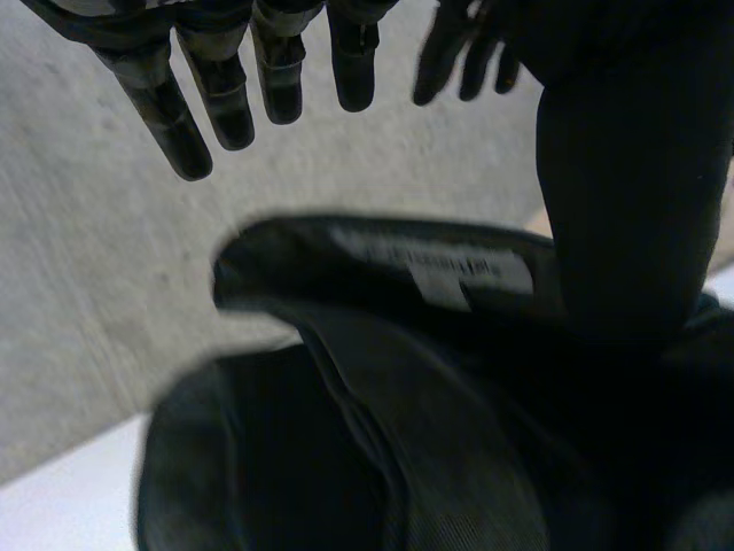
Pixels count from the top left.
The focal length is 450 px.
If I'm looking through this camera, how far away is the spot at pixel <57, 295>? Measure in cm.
52.6 cm
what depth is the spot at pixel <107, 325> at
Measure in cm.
55.6 cm
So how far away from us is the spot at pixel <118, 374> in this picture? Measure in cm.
56.3 cm
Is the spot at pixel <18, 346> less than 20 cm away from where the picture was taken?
no
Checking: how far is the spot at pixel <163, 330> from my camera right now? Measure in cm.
59.4 cm
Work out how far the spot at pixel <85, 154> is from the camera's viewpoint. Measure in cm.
54.4 cm
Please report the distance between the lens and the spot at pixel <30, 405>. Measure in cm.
51.0 cm
